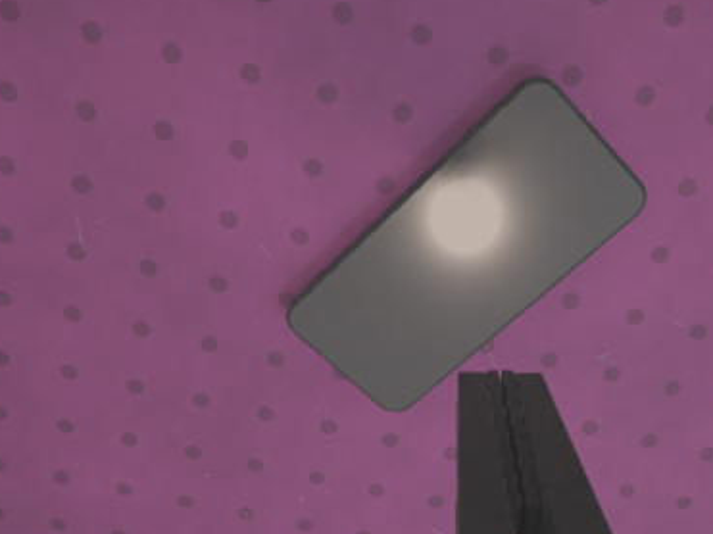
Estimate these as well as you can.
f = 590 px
Euclidean distance to the phone from fingertips (meters): 0.106
fingers to point x=712, y=141 forward along the gripper's axis (meters): 0.116
in-plane offset from the gripper axis to point x=712, y=141 (meters): right 0.091, up 0.036
point x=116, y=91 offset from the gripper tips along pointing direction (meters): 0.112
point x=116, y=91 L/R of the jaws: left
point x=481, y=60 camera distance (meters): 0.216
in-hand camera vertical offset from the tool axis to point x=481, y=60 (meters): up 0.065
